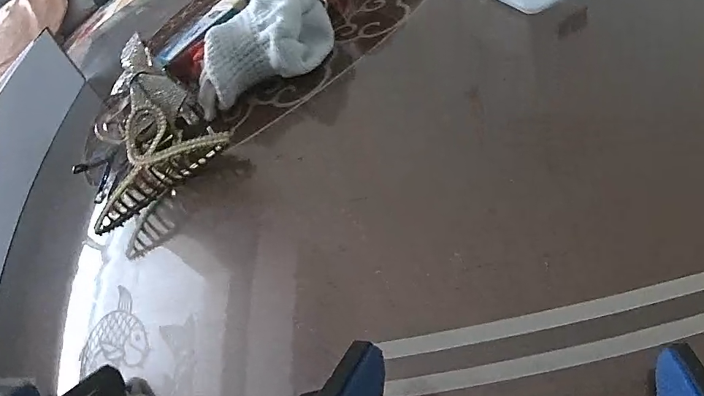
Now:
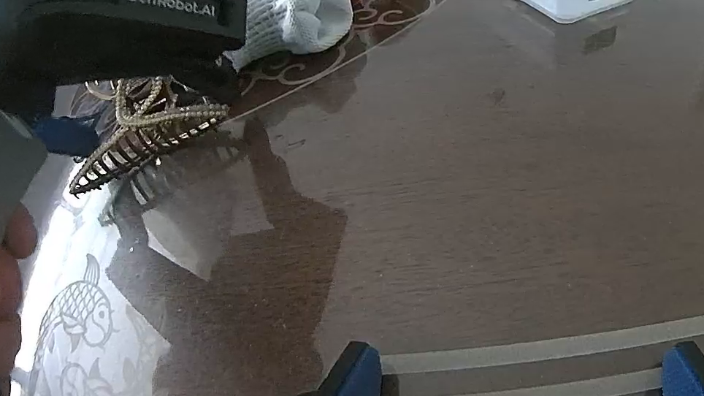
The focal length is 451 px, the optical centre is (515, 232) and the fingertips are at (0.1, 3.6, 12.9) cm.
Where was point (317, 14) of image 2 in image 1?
[299, 39]
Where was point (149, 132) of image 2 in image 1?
[161, 168]
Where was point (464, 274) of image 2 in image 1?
[456, 262]
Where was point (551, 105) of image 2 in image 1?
[524, 94]
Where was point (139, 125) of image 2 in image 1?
[151, 162]
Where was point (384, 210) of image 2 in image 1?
[382, 211]
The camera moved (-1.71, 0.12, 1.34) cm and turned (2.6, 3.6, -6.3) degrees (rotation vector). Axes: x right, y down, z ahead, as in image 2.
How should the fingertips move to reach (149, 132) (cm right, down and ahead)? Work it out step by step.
In image 1: (161, 168)
Lens distortion: too large to triangulate
Depth ≈ 15.7 cm
Right of the camera ≈ -17.4 cm
Down from the camera ≈ -4.7 cm
From the fingertips = (right, down, depth) - fingertips = (-17.4, -4.7, 15.7) - (0.1, 3.6, 12.9) = (-17.5, -8.3, 2.8) cm
If I closed now, would that point be between the fingertips? no
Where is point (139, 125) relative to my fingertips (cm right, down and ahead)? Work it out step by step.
In image 1: (151, 162)
Lens distortion: too large to triangulate
Depth ≈ 15.1 cm
Right of the camera ≈ -17.6 cm
Down from the camera ≈ -5.0 cm
From the fingertips = (right, down, depth) - fingertips = (-17.6, -5.0, 15.1) - (0.1, 3.6, 12.9) = (-17.7, -8.6, 2.2) cm
If I closed now, would that point be between the fingertips? no
